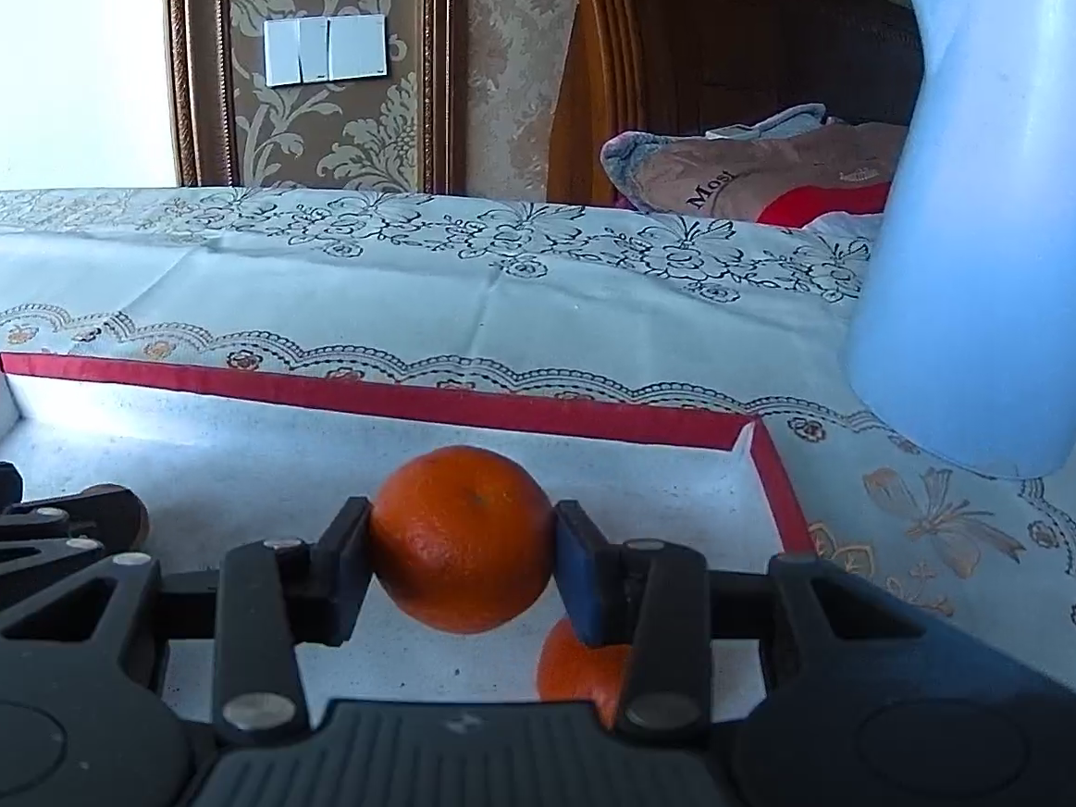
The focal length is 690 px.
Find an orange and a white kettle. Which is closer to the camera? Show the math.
Orange: pixel (459, 521), depth ≈ 12.1 cm
White kettle: pixel (1003, 288), depth ≈ 22.8 cm
Depths: 12.1 < 22.8
Closer: orange
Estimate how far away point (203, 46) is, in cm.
75.8
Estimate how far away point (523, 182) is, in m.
1.187
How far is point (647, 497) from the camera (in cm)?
23.6
